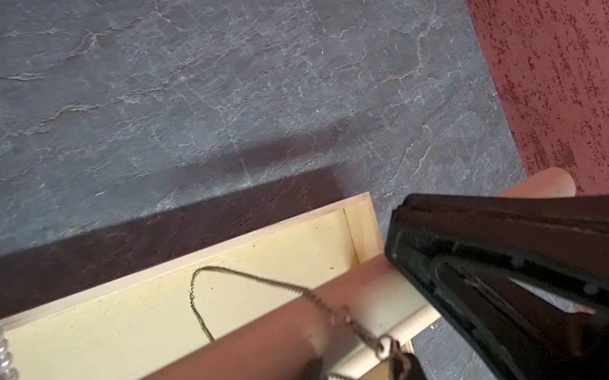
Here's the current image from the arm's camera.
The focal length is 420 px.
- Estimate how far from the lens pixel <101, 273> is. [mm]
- about 311 millimetres
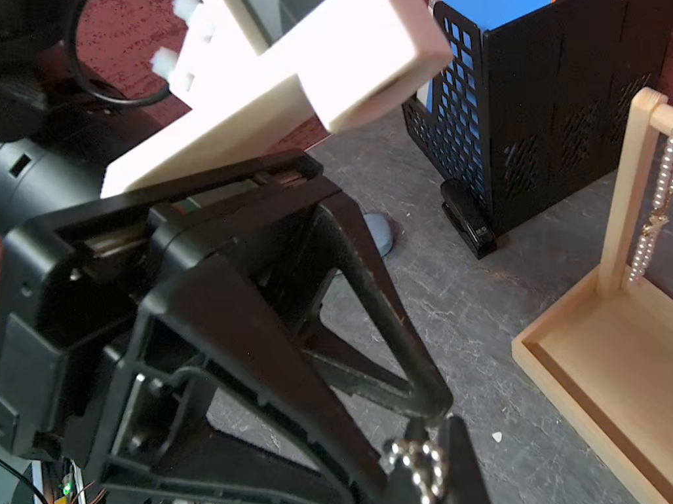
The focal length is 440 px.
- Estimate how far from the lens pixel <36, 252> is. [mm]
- about 108 millimetres
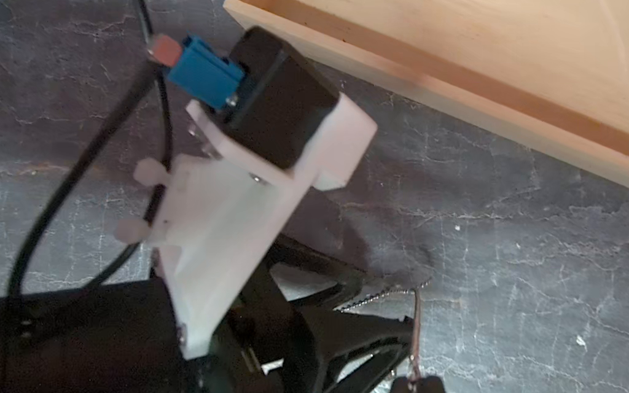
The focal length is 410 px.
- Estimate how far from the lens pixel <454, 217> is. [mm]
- about 246 millimetres
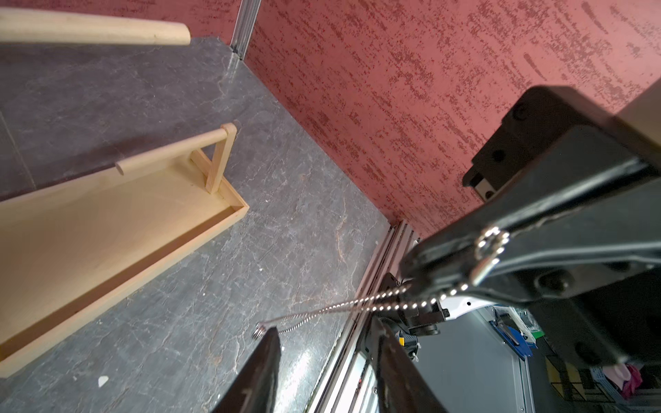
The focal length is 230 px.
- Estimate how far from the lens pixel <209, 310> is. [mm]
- about 345 millimetres
